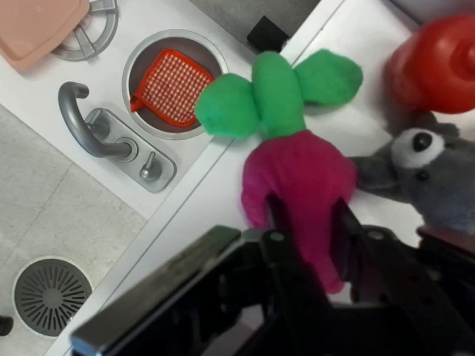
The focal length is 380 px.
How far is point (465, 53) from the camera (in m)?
0.147
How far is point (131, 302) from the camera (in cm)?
9.2
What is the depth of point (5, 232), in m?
1.081
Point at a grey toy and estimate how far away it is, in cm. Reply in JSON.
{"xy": [439, 172], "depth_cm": 14.4}
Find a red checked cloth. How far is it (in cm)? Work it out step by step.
Location: (176, 80)
Edges: (159, 117), (185, 56)
Size in the image = √((185 - 159)² + (117 - 56)²) = 66 px
True size ≈ 10.6 cm
Depth = focal length × true size / size in the image = 380 × 10.6 / 66 = 61.0 cm
